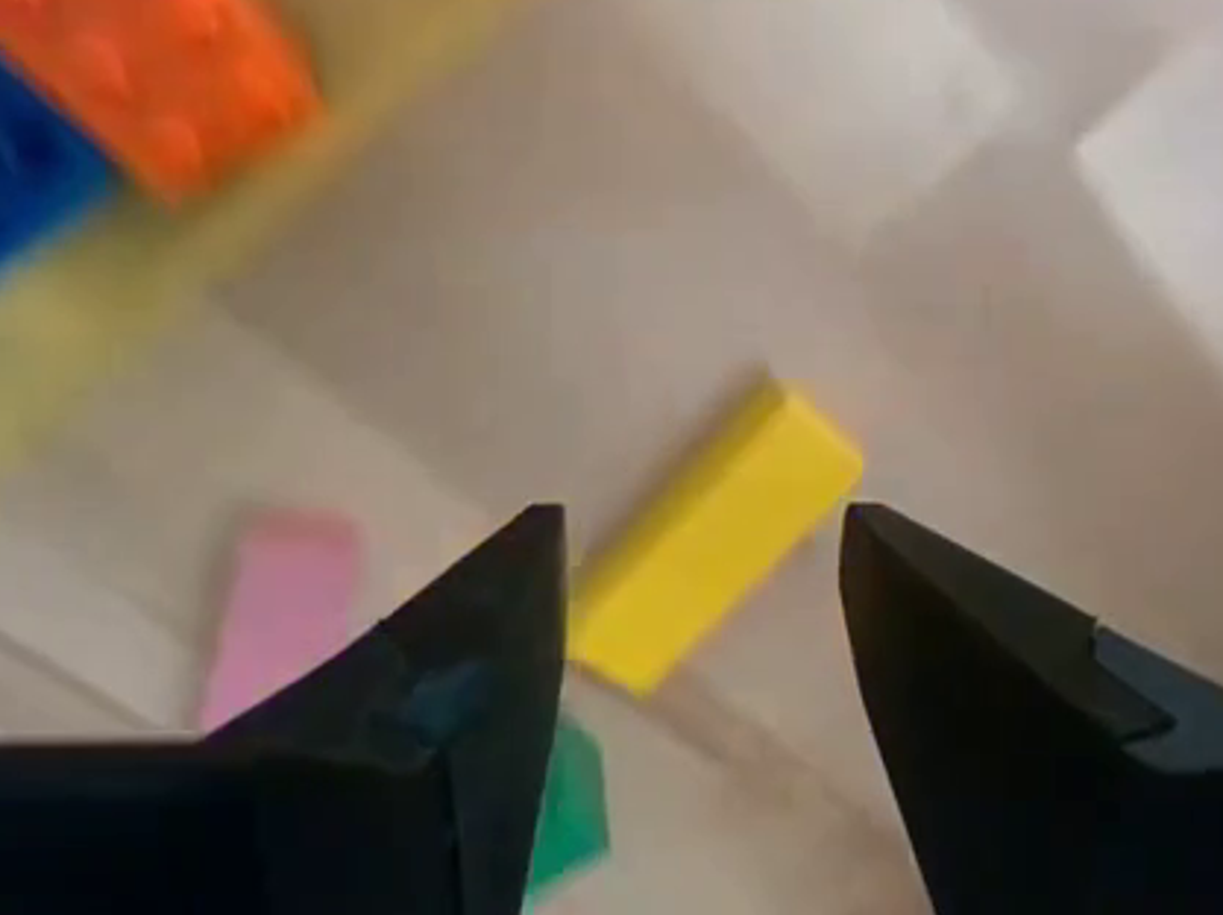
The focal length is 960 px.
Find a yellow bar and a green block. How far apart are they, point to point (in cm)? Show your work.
Yellow bar: pixel (766, 479), depth: about 20.1 cm
Green block: pixel (573, 825), depth: about 21.6 cm
Difference across the image: about 9.0 cm
Depth difference = 21.6 - 20.1 = 1.5 cm
Total distance = sqrt(difference across the image^2 + depth difference^2) = sqrt(9.0^2 + 1.5^2) = 9.1 cm
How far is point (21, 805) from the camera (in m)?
0.035
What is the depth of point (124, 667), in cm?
22.7
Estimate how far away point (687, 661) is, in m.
0.238
